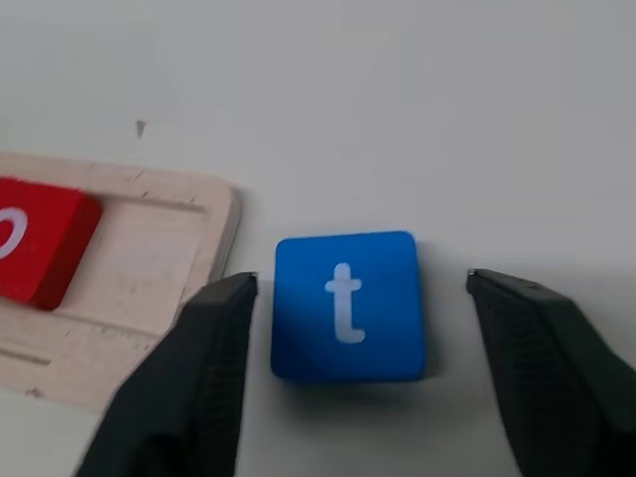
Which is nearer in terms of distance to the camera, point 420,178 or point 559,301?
point 559,301

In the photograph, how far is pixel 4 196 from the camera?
120mm

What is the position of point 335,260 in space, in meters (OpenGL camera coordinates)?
(0.004, -0.005, -0.103)

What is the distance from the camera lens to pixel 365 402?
0.100 m

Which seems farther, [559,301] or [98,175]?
[98,175]

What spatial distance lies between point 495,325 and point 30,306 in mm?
105

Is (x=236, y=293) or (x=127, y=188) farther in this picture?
(x=127, y=188)

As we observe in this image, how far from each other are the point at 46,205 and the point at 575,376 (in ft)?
0.392

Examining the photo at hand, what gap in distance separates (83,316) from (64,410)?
2.3cm

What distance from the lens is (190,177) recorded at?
123 mm

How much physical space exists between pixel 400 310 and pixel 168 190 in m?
0.067

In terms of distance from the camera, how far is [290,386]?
0.104 metres

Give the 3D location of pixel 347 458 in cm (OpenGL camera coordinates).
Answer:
(0.6, -4.4, -9.4)

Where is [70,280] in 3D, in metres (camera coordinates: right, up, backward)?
(-0.062, -0.010, -0.117)

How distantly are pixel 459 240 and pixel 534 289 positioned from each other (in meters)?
0.028

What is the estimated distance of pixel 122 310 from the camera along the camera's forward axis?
0.113m

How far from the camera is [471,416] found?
0.094 meters

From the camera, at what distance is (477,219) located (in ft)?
0.370

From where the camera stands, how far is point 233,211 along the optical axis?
119mm

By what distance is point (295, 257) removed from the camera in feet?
0.345

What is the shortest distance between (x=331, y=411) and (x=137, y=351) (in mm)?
46
